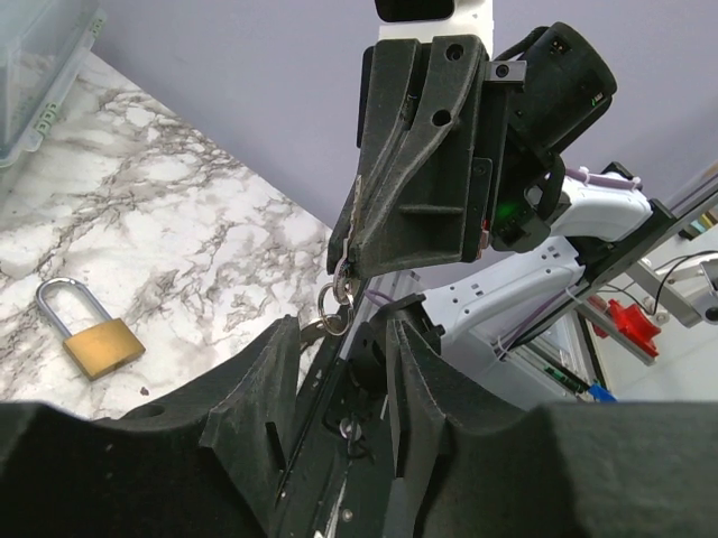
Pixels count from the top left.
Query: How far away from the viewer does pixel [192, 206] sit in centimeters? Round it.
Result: 64
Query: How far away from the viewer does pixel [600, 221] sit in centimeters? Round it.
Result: 44
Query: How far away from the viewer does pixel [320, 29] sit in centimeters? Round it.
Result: 67
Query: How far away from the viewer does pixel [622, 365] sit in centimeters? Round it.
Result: 293
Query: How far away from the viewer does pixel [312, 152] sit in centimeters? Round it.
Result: 78
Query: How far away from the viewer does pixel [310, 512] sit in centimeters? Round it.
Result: 45
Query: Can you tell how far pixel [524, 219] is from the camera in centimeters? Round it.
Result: 32
